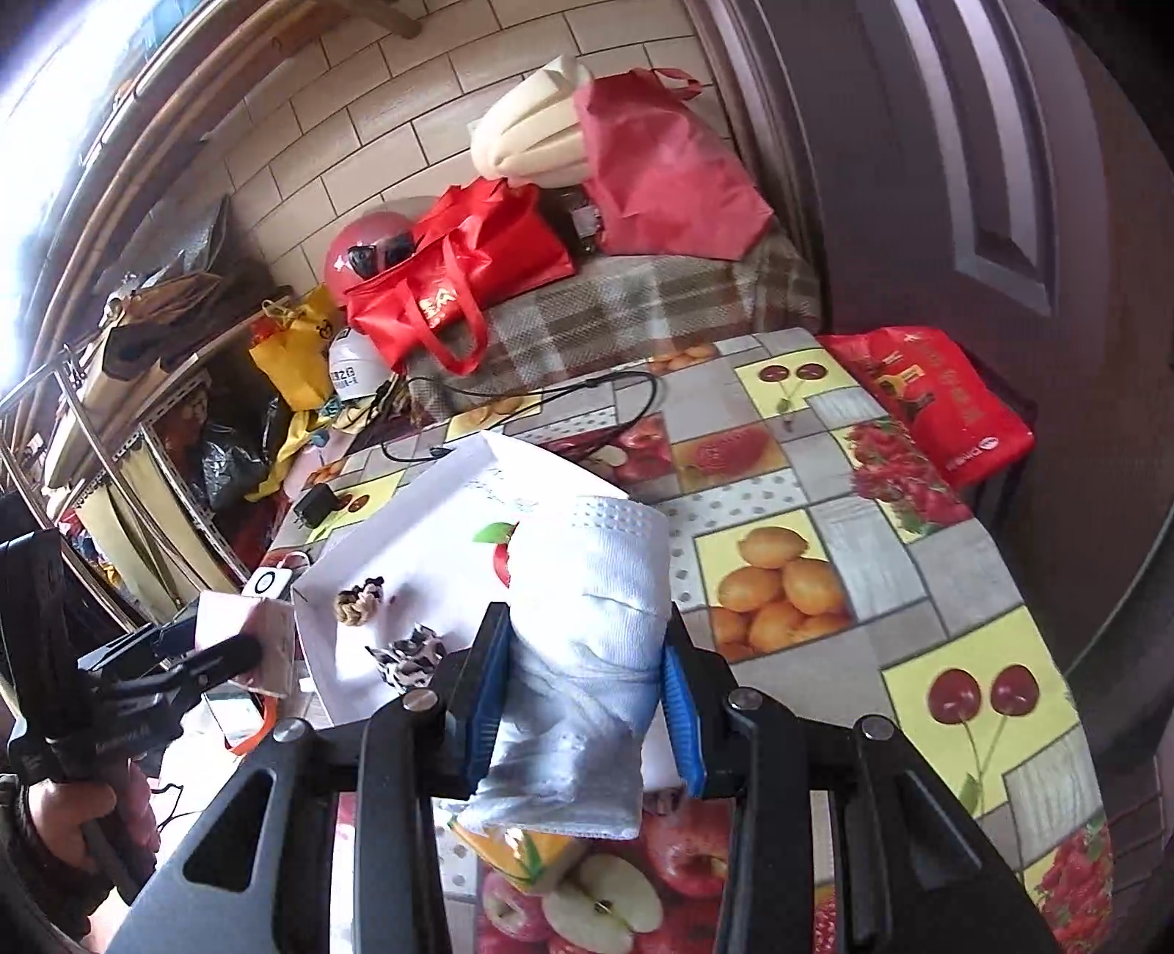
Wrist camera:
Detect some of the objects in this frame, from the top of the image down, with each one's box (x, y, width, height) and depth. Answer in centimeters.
1. white cap: [470, 55, 121, 134], 55.7 cm
2. red plastic bag: [574, 68, 199, 193], 53.1 cm
3. red plastic bag: [346, 178, 229, 197], 61.3 cm
4. pink helmet: [323, 210, 89, 95], 72.0 cm
5. yellow bag: [249, 286, 88, 126], 80.2 cm
6. red plastic bag: [819, 327, 215, 162], 51.8 cm
7. white cap: [329, 327, 63, 74], 84.6 cm
8. white open tray: [293, 432, 334, 292], 45.8 cm
9. black power adapter: [294, 483, 47, 45], 60.0 cm

